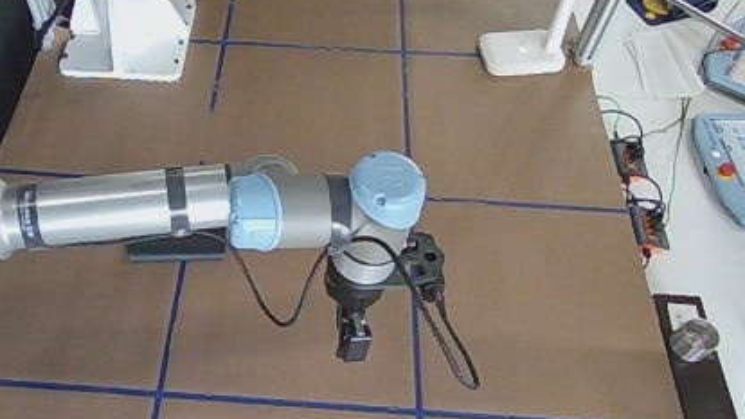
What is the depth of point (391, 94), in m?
1.393
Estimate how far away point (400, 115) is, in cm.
135.6
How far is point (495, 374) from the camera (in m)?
1.040
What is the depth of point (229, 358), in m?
1.058
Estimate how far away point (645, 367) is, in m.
1.049
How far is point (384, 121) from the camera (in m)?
1.349
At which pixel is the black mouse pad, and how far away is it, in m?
(173, 247), 1.151 m
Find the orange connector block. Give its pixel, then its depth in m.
(645, 207), 1.300 m
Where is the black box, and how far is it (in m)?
(702, 387), 1.068 m
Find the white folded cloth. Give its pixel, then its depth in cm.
(659, 63), 158.3 cm
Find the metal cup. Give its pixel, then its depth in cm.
(693, 340), 108.4 cm
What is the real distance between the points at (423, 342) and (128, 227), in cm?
54.7
